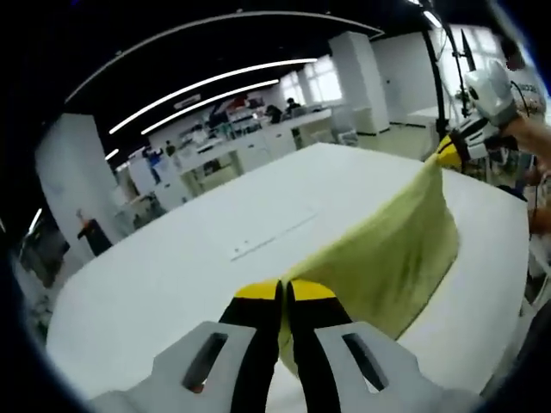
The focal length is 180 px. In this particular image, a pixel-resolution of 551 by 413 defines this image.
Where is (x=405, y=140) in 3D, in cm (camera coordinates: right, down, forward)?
(233.6, -119.1, 275.5)

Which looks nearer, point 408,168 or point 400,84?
point 408,168

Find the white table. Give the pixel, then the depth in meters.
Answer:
[172,266], 0.451 meters

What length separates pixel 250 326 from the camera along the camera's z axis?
0.06 m

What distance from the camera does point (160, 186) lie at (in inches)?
73.73

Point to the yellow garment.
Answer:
[392,258]

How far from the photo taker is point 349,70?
3.11 meters

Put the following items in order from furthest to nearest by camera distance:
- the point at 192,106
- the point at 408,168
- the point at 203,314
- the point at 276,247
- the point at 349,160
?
the point at 192,106, the point at 349,160, the point at 408,168, the point at 276,247, the point at 203,314

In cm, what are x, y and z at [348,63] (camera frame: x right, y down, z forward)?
(145.1, -311.6, 298.8)

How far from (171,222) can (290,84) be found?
5977 mm

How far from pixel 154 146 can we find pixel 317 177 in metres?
5.65

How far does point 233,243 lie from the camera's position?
47.2 centimetres

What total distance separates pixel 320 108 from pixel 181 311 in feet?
14.41

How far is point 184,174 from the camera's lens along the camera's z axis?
6.939ft

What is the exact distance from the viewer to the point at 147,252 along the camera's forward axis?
56.2 centimetres

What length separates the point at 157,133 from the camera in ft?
13.96

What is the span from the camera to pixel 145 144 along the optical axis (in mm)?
4081

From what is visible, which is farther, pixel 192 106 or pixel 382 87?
pixel 192 106

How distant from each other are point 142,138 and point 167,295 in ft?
18.61
